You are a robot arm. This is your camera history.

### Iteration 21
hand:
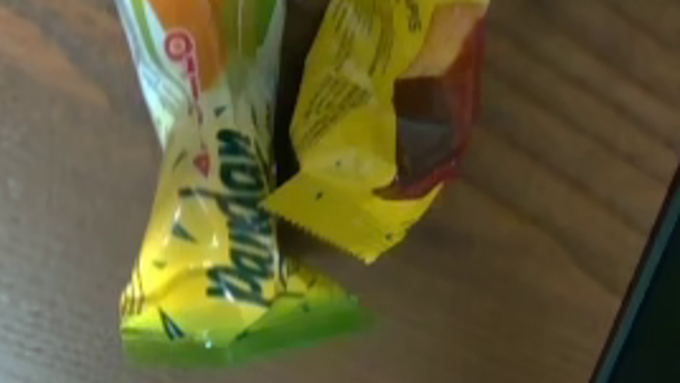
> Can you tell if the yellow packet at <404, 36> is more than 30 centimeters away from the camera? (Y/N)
N.

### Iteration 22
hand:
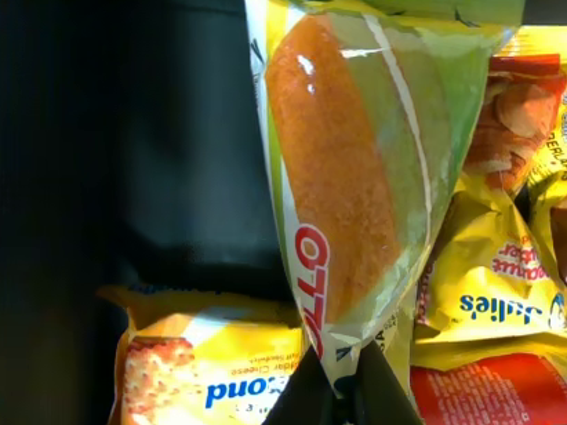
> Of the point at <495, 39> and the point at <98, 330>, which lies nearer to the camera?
The point at <495, 39>.
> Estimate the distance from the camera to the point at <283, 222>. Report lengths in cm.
Around 8.1 centimeters.
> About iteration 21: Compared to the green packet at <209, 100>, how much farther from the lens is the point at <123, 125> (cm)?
Around 3.1 centimeters.
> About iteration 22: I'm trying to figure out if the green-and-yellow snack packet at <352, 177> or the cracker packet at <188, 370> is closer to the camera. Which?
The green-and-yellow snack packet.
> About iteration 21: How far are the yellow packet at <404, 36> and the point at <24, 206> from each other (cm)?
Around 10.1 centimeters.
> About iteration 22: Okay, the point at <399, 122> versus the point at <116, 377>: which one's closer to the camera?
The point at <399, 122>.
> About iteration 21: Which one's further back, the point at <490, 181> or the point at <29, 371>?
The point at <490, 181>.
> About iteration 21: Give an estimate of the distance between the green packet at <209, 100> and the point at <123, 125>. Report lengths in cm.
Around 4.2 centimeters.
